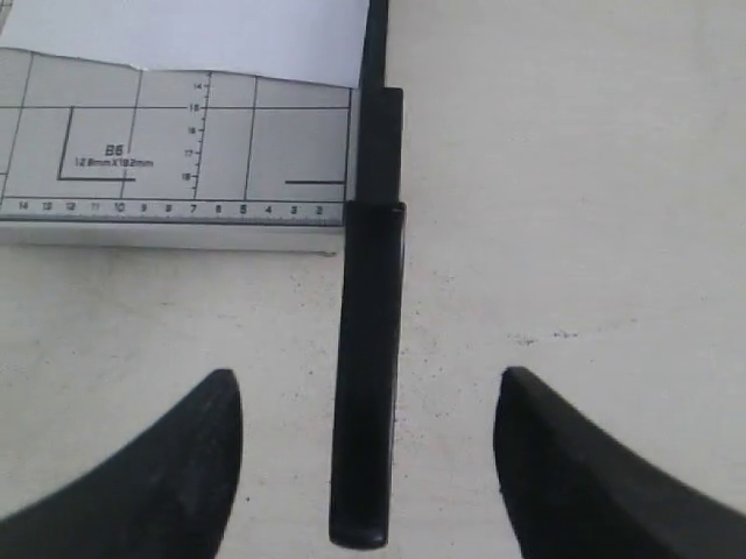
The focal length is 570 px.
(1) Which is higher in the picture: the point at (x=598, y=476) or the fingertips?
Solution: The fingertips
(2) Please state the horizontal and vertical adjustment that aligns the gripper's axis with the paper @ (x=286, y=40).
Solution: Left 3.4 cm and up 7.2 cm
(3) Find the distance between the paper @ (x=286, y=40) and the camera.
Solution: 24.5 cm
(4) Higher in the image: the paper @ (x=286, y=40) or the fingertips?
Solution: The paper @ (x=286, y=40)
